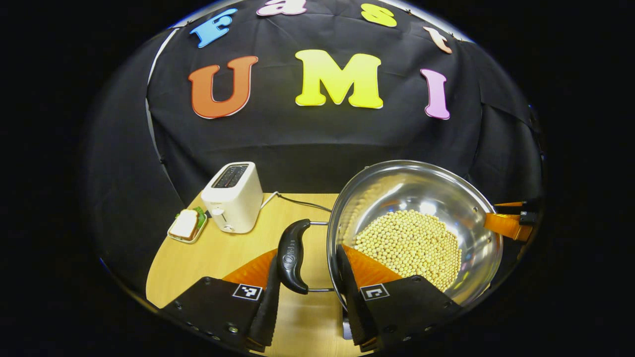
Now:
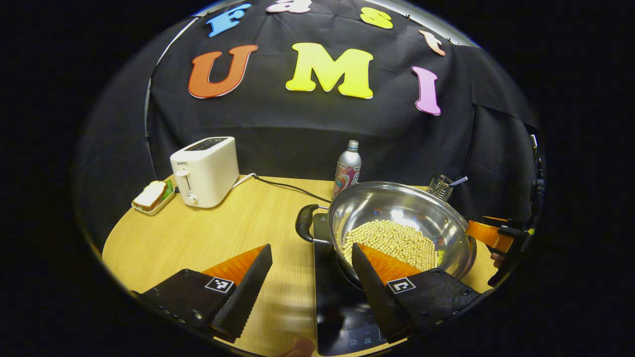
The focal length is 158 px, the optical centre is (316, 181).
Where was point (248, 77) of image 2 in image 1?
[255, 93]
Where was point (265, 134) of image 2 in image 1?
[281, 151]
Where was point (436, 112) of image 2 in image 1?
[446, 116]
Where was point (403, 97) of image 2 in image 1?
[412, 103]
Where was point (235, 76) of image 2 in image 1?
[241, 93]
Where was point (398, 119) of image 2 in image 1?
[409, 126]
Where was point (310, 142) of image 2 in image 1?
[326, 155]
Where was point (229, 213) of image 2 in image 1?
[264, 235]
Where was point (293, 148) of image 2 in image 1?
[310, 163]
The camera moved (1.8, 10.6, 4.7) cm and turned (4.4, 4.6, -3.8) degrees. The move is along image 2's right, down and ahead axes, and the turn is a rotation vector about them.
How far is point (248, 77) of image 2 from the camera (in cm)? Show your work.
Same point in image 1: (255, 93)
Lens distortion: too large to triangulate
Depth ≈ 43.4 cm
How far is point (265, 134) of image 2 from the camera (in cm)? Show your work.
Same point in image 1: (281, 151)
Lens distortion: too large to triangulate
Depth ≈ 56.1 cm
